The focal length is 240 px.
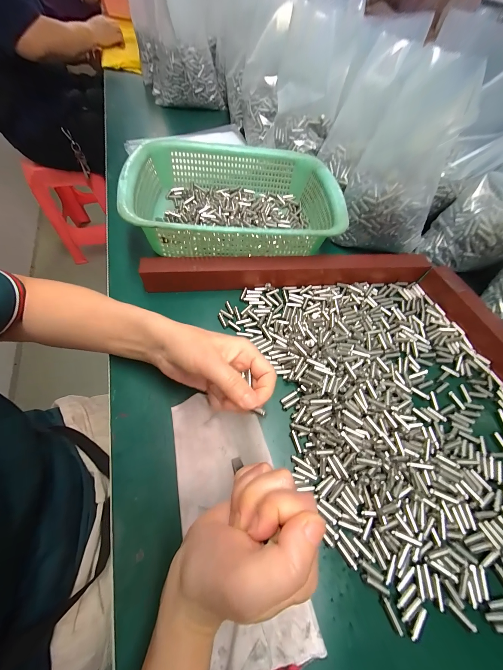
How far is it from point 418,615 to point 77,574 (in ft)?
1.140

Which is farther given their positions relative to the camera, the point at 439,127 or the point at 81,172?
the point at 81,172

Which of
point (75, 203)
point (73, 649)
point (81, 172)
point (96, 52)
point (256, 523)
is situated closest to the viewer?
point (256, 523)

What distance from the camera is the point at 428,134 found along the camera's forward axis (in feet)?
0.995

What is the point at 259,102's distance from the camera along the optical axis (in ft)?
1.615

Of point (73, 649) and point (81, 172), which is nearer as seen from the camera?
point (73, 649)

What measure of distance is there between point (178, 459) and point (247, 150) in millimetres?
466

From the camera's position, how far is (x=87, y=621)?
270mm

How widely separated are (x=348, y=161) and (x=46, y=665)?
0.746 m

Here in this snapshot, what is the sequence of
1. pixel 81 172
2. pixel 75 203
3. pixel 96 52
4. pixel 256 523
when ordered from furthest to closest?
pixel 75 203
pixel 81 172
pixel 96 52
pixel 256 523

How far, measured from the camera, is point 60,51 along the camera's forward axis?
2.423ft

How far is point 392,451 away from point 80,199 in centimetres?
180.6

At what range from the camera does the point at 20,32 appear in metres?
0.675

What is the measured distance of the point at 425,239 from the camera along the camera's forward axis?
400 mm

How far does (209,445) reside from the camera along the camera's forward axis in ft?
0.758

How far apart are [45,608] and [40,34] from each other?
4.188 feet

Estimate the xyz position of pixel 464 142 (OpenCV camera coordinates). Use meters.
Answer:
(0.324, -0.293, 0.363)

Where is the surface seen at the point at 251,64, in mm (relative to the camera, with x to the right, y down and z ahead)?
(0, -536, 474)

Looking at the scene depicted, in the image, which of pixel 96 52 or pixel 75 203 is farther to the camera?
pixel 75 203

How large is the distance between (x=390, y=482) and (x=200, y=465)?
0.577 ft

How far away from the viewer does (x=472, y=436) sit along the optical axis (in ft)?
0.828

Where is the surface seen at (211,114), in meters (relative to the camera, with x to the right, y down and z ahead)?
(-0.115, -0.631, 0.683)

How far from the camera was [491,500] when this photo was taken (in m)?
0.222
